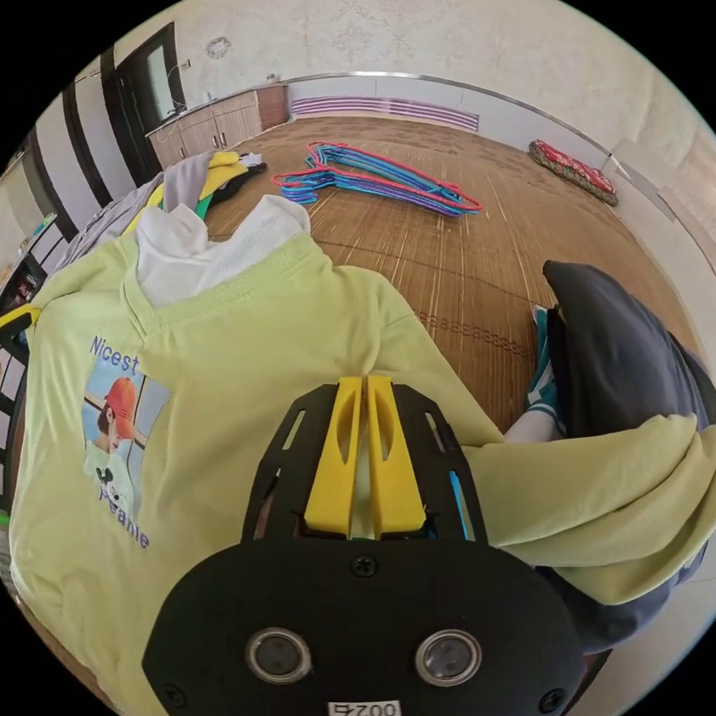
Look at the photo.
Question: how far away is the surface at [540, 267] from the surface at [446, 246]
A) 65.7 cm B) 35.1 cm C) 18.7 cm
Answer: C) 18.7 cm

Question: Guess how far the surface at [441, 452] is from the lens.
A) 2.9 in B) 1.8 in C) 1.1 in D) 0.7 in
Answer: A) 2.9 in

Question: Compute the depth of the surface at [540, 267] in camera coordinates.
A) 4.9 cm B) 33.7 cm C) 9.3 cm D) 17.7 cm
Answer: B) 33.7 cm

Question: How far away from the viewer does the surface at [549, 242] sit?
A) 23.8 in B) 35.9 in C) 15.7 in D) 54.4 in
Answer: C) 15.7 in

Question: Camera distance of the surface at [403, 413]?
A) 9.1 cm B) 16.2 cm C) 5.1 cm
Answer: A) 9.1 cm

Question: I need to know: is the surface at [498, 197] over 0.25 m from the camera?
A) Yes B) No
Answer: A) Yes

